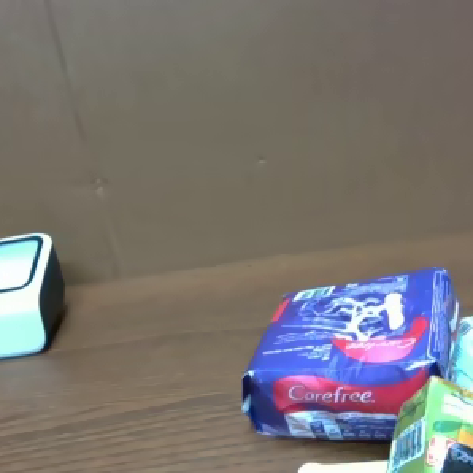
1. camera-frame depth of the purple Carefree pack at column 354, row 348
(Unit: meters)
roughly 0.317 m
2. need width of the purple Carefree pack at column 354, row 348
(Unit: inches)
roughly 4.7 in
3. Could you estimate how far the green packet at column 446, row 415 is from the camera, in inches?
roughly 9.2 in
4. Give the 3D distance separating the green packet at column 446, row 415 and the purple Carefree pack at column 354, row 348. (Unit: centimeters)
roughly 8.6 cm
